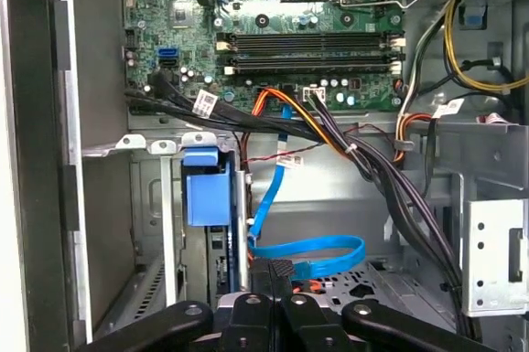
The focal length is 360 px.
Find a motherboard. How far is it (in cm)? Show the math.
Position in the image: (234, 11)
Edges: (124, 12), (402, 12)
Span in pixels = 402 - 124 = 278 px
Real span: about 24.4 cm
Depth = focal length * real span / span in pixels = 360 * 24.4 / 278 = 31.6 cm
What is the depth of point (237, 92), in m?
0.320
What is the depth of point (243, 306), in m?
0.111
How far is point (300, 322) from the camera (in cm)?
10.1
